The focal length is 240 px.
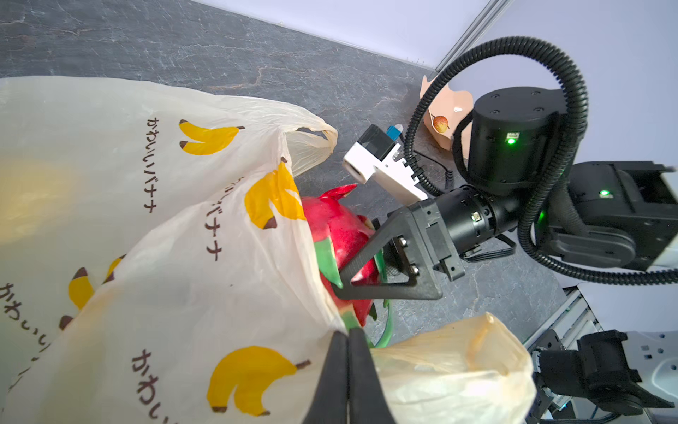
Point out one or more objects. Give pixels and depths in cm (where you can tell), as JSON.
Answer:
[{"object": "red dragon fruit", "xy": [338, 228], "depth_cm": 19.5}, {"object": "plastic bag", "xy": [146, 220]}]

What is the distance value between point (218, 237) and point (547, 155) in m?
0.232

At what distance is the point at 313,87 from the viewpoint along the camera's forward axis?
0.475 meters

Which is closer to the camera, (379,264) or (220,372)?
(220,372)

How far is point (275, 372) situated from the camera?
0.094 m

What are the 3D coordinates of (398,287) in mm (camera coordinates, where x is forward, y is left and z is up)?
(181, -42, -56)

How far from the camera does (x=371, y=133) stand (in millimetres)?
230

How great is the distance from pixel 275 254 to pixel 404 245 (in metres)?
0.105

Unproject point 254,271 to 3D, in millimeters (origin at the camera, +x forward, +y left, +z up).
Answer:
(114, 42, -28)

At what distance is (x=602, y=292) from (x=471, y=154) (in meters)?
0.693

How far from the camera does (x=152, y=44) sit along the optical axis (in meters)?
0.352

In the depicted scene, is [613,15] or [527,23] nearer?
[613,15]

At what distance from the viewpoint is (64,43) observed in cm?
29.7

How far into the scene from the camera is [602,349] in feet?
1.126

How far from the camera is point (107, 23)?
0.334 metres

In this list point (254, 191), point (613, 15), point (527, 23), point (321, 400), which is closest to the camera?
point (321, 400)

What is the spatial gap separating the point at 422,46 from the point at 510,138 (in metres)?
0.705

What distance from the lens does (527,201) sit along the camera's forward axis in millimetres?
203
